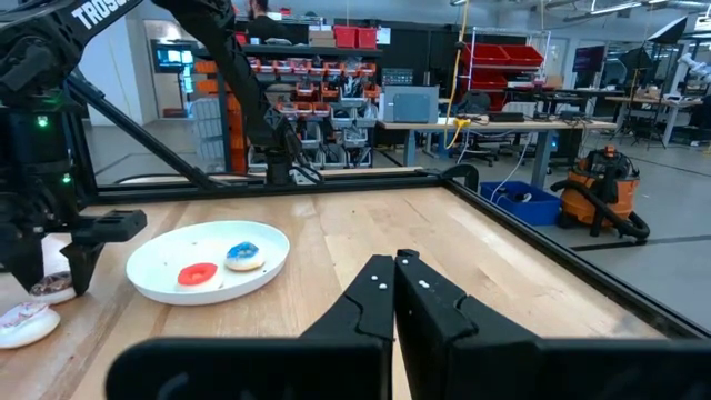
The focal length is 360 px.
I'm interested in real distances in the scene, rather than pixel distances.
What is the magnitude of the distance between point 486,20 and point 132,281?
16.444ft

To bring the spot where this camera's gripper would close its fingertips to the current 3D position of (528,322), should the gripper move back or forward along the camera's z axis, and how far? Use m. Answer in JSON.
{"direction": "forward", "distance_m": 0.251}

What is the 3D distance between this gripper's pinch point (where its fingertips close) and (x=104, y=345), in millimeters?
344

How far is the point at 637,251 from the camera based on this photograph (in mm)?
2100

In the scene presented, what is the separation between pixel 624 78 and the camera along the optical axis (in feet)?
13.376

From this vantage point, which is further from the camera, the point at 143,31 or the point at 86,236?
the point at 143,31

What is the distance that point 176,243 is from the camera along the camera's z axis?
499 millimetres

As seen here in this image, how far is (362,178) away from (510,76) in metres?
2.862

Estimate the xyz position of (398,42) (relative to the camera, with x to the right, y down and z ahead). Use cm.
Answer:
(36.5, -139.2, 316.7)

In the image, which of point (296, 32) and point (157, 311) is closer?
point (157, 311)

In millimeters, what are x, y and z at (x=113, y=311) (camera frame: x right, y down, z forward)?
(-255, 116, 373)

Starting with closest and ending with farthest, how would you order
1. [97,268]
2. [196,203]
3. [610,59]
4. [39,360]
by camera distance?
[39,360] < [97,268] < [196,203] < [610,59]

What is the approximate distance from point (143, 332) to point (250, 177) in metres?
0.488

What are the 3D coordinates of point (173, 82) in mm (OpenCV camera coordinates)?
(-2254, -1449, 4400)

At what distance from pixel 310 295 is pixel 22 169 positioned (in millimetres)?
300

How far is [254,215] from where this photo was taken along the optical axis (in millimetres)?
634

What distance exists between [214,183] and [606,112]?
16.260 feet

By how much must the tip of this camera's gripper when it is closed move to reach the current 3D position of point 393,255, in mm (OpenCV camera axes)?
(40, 56, 387)

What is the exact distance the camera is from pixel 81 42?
36.0 cm

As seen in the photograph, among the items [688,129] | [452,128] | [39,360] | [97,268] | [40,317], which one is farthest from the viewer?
[688,129]

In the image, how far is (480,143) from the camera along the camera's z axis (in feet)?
12.611

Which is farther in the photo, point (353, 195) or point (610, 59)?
point (610, 59)

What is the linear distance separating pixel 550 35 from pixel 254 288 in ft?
16.244

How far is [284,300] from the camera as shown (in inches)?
15.53

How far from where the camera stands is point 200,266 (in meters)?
0.420

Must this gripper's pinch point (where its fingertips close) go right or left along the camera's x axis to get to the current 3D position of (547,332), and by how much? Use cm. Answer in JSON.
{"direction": "right", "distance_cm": 17.4}

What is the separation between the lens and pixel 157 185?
73.3 centimetres
